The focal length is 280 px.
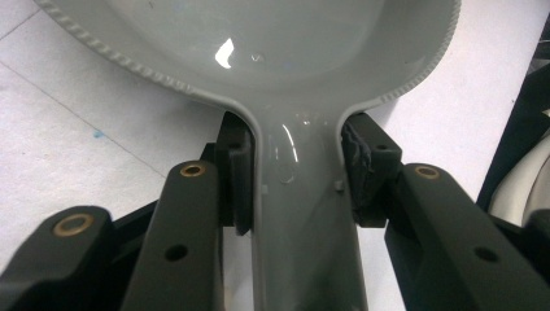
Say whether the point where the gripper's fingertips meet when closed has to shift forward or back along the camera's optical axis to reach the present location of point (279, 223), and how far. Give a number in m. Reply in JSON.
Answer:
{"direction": "back", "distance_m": 0.029}

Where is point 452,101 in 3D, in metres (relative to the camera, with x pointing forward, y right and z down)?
(0.151, 0.096, -0.029)

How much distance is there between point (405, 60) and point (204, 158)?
83 millimetres

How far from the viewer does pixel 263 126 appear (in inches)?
3.42

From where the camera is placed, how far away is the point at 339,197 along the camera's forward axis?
8.2cm

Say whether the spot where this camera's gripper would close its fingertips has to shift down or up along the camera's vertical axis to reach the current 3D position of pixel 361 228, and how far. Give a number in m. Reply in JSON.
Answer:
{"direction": "down", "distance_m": 0.036}

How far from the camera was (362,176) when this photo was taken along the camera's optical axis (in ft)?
0.260

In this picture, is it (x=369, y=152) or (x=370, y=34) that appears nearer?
(x=369, y=152)

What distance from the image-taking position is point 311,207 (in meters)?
0.080

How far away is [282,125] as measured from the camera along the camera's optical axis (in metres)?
0.089

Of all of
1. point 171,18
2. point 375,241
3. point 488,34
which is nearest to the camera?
point 171,18

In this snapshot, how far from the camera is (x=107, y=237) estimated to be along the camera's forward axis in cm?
5.8

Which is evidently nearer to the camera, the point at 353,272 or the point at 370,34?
the point at 353,272

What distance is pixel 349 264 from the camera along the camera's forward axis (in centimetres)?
7.4

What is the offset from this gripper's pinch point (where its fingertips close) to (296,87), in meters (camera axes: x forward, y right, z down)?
(0.002, 0.004, -0.022)

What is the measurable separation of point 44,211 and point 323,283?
88 millimetres

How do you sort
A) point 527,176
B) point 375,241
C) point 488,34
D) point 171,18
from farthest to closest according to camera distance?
1. point 527,176
2. point 488,34
3. point 375,241
4. point 171,18

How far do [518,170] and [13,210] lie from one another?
0.350 m

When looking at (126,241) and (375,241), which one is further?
(375,241)

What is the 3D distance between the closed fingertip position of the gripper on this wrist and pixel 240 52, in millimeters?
39

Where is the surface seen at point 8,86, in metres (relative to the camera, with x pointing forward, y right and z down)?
(0.092, -0.088, -0.023)

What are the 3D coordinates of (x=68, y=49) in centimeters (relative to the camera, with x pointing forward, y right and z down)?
(9.9, -7.4, -3.8)

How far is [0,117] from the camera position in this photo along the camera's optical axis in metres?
0.090

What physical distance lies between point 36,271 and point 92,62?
80 millimetres

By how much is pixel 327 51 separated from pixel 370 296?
0.105 m

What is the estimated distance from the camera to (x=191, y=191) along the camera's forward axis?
0.221ft

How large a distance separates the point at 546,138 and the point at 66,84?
39.4 centimetres
